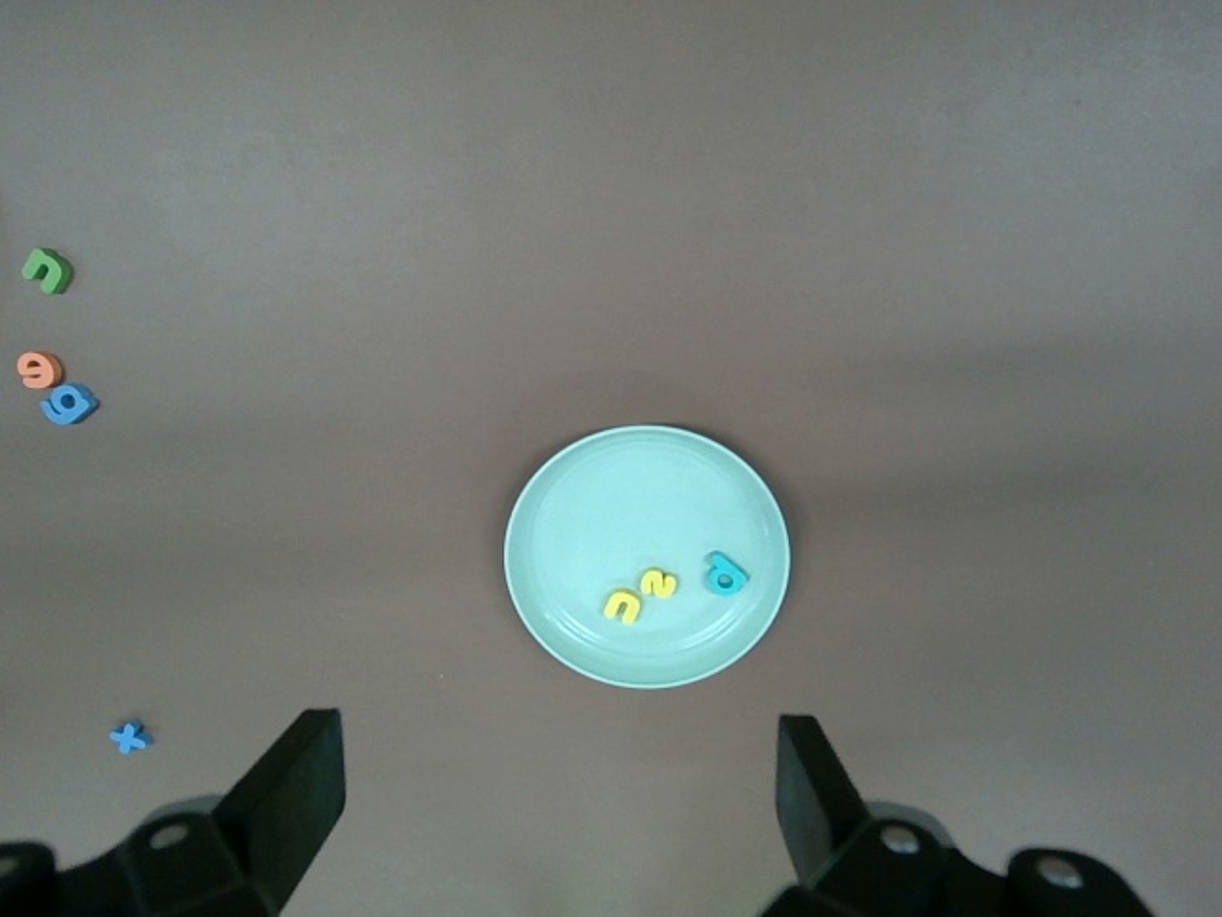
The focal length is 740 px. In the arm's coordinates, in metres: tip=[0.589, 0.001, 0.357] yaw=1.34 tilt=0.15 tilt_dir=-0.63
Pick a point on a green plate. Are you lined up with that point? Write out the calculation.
Green plate: at (575, 503)
Where the gripper would land: (625, 415)
Gap right in the image ≈ -0.036 m
Gap up in the image ≈ -0.063 m
Image right, in the arm's axes = (cos(yaw), sin(yaw)) = (cos(1.34), sin(1.34)) = (0.229, 0.973)
Image up, in the arm's axes = (-sin(yaw), cos(yaw)) = (-0.973, 0.229)
Move = gap right * image right + gap up * image up = -0.036 * (0.229, 0.973) + (-0.063) * (-0.973, 0.229) = (0.053, -0.049) m
Target = tip + move = (0.589, 0.001) + (0.053, -0.049) = (0.642, -0.048) m
Distance to move = sqrt(0.053^2 + (-0.049)^2) = 0.072 m
Lined up (within 0.02 m)? 0.072 >= 0.02, so no
